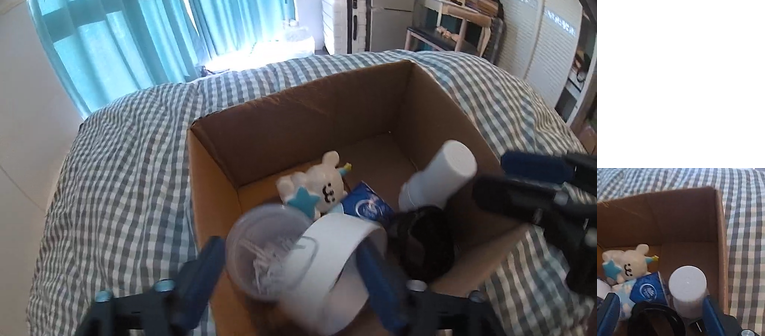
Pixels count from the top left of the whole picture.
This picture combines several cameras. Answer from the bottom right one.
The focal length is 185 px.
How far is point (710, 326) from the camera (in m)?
0.094
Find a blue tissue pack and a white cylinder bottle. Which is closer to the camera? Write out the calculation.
Blue tissue pack: at (646, 291), depth ≈ 23.3 cm
White cylinder bottle: at (688, 289), depth ≈ 14.8 cm
Compare the depths: 14.8 < 23.3
Closer: white cylinder bottle
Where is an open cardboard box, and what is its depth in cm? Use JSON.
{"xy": [721, 244], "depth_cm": 15.6}
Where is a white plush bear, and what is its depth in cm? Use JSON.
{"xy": [629, 265], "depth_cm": 24.6}
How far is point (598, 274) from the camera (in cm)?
29.4
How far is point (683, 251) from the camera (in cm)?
27.6
